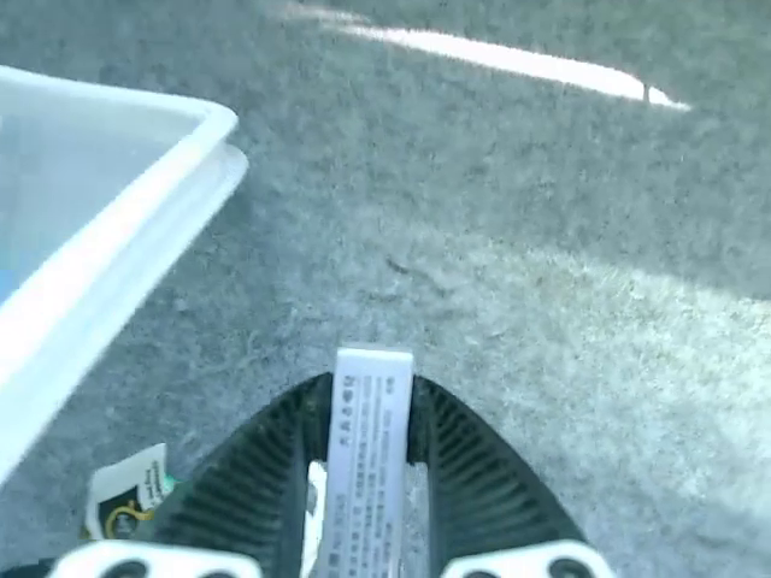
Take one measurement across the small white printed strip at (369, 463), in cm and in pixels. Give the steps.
Actual span ≈ 1.6 cm
Opposite edges: (328, 461), (404, 466)
Apparent span = √((404 − 328)² + (466 − 461)²) = 76 px
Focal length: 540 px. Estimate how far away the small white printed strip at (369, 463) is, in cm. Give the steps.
Depth = focal length × actual span / apparent span = 540 × 1.6 / 76 = 11.4 cm
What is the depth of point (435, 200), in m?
0.223
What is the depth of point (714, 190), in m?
0.217
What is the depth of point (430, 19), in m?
0.229
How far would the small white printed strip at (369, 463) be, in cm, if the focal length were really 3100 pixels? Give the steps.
Depth = focal length × actual span / apparent span = 3100 × 1.6 / 76 = 65.3 cm
